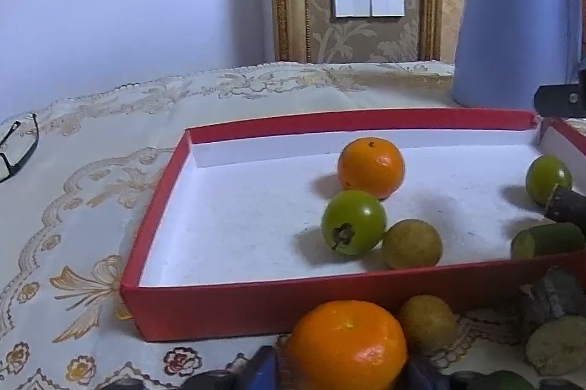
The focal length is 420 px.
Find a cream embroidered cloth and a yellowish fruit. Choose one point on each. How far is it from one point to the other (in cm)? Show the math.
Cream embroidered cloth: at (38, 330), depth: about 17.5 cm
Yellowish fruit: at (427, 320), depth: about 16.0 cm
Offset across the image: about 19.6 cm
Depth offset = 17.5 - 16.0 = 1.5 cm
Straight-line distance = sqrt(offset across the image^2 + depth offset^2) = sqrt(19.6^2 + 1.5^2) = 19.7 cm
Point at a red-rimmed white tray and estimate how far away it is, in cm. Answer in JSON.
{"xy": [229, 255], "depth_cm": 22.5}
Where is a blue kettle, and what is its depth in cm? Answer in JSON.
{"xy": [520, 41], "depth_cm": 36.2}
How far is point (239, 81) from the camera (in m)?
0.518
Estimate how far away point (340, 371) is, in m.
0.135
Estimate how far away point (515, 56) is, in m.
0.373
